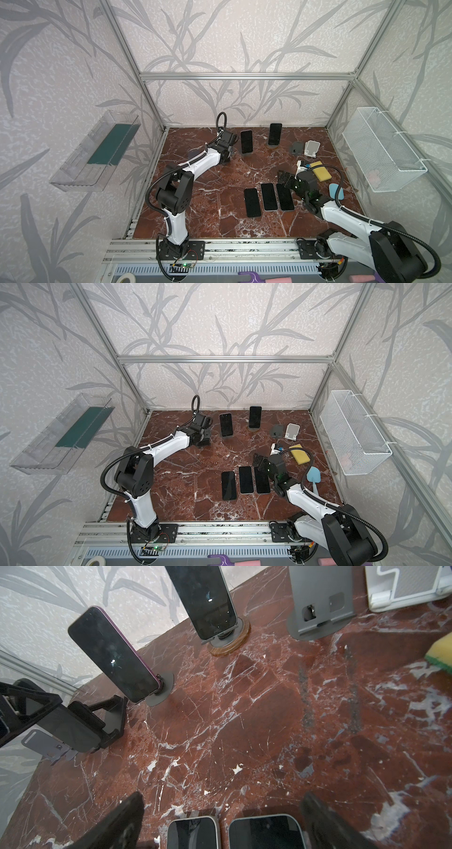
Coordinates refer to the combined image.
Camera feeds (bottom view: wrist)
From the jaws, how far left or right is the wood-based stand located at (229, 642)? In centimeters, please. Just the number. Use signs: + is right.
+2.2
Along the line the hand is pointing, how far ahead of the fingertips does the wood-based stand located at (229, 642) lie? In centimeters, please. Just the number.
25.5
